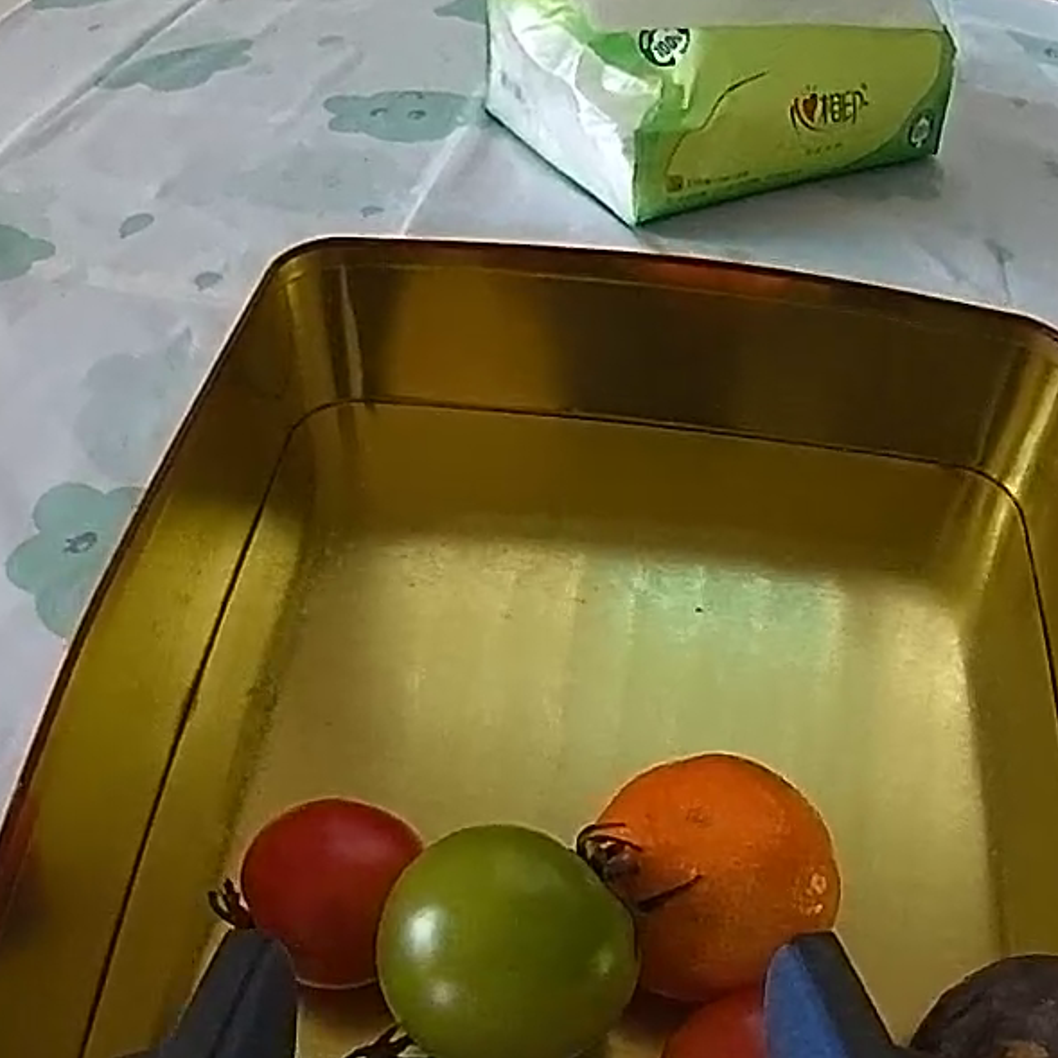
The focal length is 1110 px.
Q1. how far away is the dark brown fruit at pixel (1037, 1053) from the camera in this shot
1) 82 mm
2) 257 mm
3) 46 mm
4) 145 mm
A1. 4) 145 mm

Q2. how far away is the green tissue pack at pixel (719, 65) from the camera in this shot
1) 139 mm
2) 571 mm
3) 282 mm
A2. 3) 282 mm

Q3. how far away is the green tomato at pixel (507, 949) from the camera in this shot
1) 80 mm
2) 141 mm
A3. 2) 141 mm

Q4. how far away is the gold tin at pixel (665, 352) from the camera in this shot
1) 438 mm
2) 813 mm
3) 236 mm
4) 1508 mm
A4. 3) 236 mm

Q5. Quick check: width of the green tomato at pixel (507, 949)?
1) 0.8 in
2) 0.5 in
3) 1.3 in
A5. 3) 1.3 in

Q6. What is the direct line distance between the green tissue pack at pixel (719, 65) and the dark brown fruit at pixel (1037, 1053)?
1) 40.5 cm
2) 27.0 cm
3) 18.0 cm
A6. 2) 27.0 cm

